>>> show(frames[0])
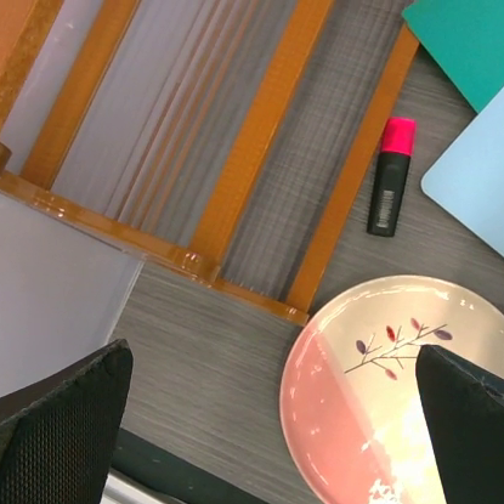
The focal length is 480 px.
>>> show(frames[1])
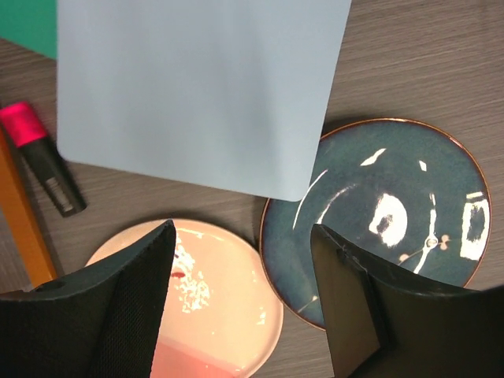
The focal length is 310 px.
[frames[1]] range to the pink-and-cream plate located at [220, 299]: 31.8 cm.
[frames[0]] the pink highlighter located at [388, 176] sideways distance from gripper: 9.3 cm to the right.
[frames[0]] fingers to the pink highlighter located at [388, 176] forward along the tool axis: 26.1 cm.
